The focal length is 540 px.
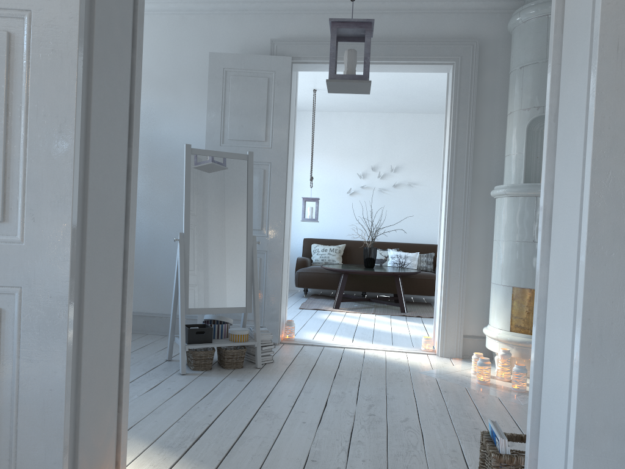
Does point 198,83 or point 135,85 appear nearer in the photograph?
point 135,85

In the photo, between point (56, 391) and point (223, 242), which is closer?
point (56, 391)

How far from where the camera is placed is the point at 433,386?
136 inches

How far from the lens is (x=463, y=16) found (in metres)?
4.28

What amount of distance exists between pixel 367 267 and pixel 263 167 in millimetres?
3025

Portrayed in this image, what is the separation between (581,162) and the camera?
4.36 ft

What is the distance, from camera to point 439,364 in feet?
13.3

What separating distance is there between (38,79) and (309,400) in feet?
7.24

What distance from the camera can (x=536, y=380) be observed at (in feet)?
5.26

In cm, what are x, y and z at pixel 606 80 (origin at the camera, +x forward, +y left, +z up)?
(123, -67, 37)

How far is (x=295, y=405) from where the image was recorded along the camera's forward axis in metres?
2.95

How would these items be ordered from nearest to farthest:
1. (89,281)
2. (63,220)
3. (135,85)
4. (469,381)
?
(63,220) < (89,281) < (135,85) < (469,381)

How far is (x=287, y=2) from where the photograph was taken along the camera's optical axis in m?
4.37

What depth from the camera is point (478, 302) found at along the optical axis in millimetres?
4301

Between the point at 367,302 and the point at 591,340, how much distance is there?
621cm

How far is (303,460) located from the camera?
2.25 meters

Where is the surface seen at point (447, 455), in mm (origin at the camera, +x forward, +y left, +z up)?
(2372, -592, -923)

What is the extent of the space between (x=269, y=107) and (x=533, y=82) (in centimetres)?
198

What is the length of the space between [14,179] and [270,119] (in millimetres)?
3120

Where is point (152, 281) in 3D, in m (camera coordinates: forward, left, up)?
(4.65, 1.37, -0.32)

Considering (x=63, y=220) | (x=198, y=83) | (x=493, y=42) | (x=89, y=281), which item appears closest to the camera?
(x=63, y=220)

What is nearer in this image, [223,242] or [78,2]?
[78,2]

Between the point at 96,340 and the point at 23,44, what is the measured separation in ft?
2.71
